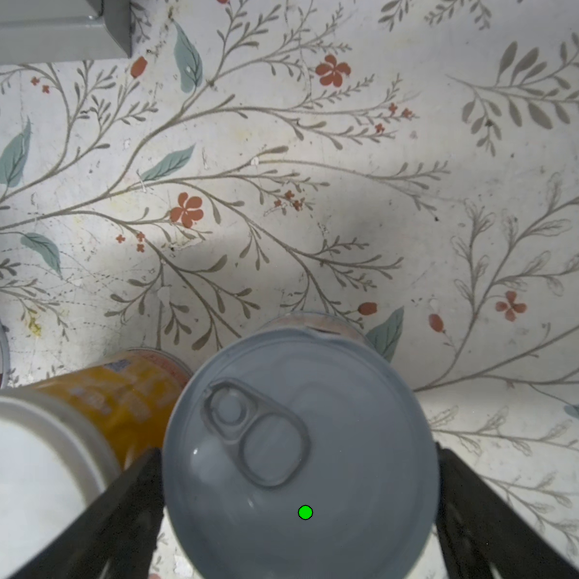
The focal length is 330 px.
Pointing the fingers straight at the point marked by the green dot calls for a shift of 2 mm right and 5 mm down.
